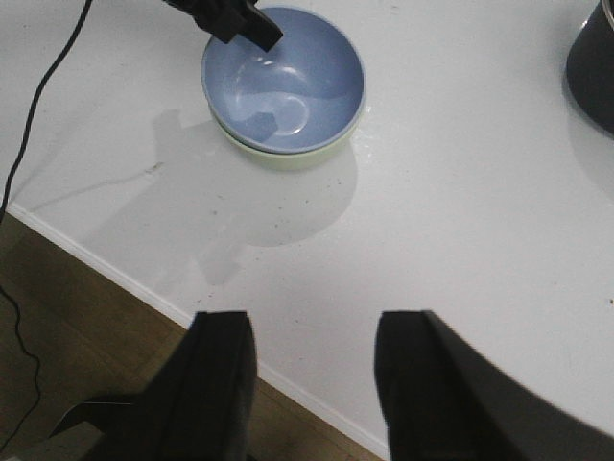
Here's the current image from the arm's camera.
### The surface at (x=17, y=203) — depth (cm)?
42.1

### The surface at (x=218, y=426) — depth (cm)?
7.7

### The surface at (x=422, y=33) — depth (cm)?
50.7

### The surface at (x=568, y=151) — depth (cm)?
44.1

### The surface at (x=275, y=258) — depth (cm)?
39.6

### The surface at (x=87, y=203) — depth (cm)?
42.0

